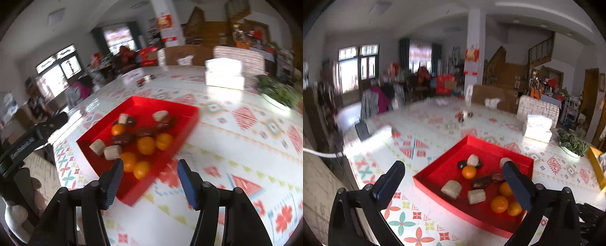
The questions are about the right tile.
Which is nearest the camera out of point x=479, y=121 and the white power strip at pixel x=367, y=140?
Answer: The white power strip at pixel x=367, y=140, I think.
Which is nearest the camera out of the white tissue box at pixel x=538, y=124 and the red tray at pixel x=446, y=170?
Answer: The red tray, I think.
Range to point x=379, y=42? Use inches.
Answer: About 119.5 in.
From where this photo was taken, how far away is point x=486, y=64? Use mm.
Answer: Around 3108 mm.
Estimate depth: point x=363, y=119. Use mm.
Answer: About 773 mm from the camera.
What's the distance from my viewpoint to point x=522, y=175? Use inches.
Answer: It's roughly 3.0 in from the lens.
